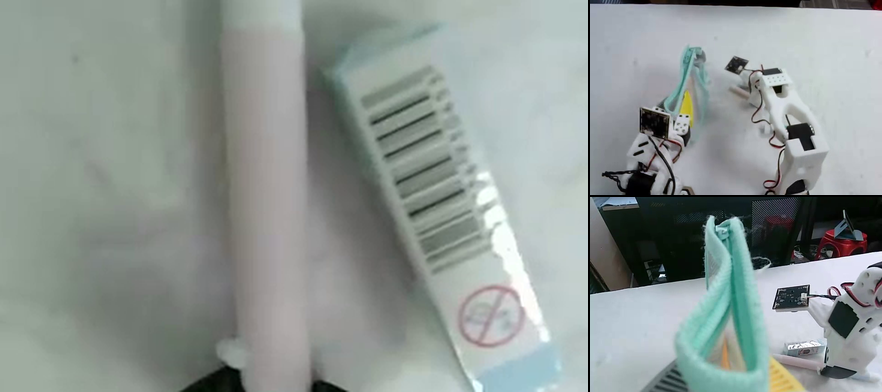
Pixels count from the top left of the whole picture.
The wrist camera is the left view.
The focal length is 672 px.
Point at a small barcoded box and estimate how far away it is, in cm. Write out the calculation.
Position in the image: (449, 210)
Edges: (401, 238), (501, 196)
Size in pixels = √((501 − 401)² + (238 − 196)²) = 108 px
Physical size ≈ 1.5 cm
Distance from the camera = focal length × physical size / size in pixels = 672 × 1.5 / 108 = 9.3 cm
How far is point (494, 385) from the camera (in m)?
0.11
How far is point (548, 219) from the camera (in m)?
0.11
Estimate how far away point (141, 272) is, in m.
0.11
